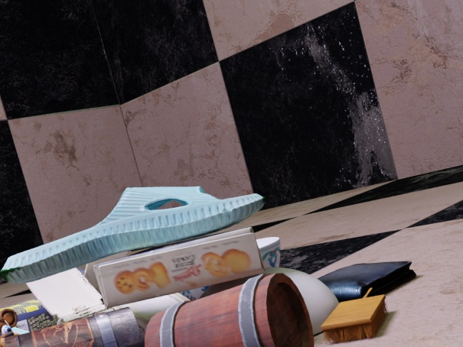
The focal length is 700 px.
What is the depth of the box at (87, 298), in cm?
76.8
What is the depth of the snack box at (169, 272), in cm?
66.8
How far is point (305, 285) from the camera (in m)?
0.674
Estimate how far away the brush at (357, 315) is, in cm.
64.1
